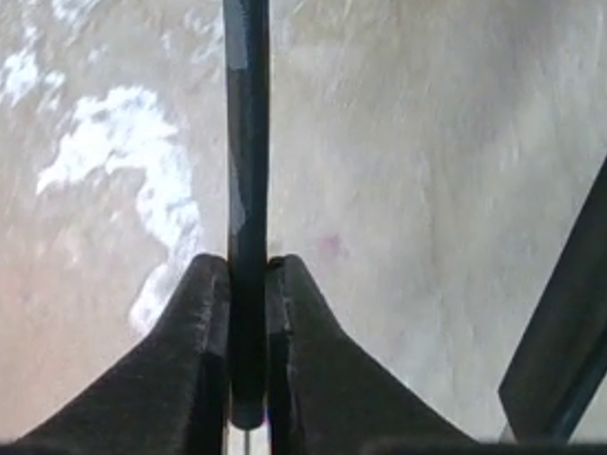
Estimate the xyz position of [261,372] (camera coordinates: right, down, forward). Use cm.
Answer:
(-0.5, 1.6, 10.6)

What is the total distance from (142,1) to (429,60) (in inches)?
2.28

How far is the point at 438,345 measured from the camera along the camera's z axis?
203 millimetres

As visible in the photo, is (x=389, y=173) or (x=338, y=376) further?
(x=389, y=173)

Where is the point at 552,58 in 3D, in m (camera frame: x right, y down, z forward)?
(0.047, -0.032, 0.182)

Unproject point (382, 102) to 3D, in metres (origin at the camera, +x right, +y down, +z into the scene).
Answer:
(0.015, -0.025, 0.189)

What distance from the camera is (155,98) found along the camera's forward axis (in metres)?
0.194

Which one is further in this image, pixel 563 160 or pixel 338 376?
pixel 563 160

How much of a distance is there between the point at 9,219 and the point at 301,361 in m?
0.126

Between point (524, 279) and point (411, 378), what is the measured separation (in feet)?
0.106

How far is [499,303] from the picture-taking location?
0.652 ft

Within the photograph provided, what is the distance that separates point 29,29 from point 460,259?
100 mm

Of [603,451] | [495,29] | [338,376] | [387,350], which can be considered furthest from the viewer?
[387,350]

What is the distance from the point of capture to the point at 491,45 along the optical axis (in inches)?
7.18

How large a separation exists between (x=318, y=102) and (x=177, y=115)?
0.029m

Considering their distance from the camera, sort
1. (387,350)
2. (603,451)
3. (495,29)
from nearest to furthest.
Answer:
1. (603,451)
2. (495,29)
3. (387,350)

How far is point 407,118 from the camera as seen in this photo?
189mm

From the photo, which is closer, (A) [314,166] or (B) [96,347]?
(A) [314,166]

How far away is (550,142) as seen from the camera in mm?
187

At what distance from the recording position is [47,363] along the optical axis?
218 millimetres

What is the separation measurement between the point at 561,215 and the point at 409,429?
11.6cm

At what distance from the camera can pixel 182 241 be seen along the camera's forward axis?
0.204 m

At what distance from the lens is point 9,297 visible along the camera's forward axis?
0.213 metres
